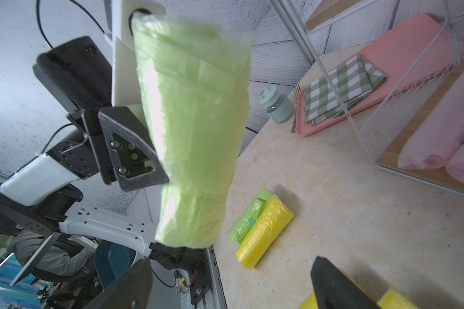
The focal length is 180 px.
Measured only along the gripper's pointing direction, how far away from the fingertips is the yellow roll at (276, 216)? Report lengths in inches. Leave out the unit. 7.8
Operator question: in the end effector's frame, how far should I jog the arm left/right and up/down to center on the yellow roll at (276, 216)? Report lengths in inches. 3.1 to the right / 6.0 down
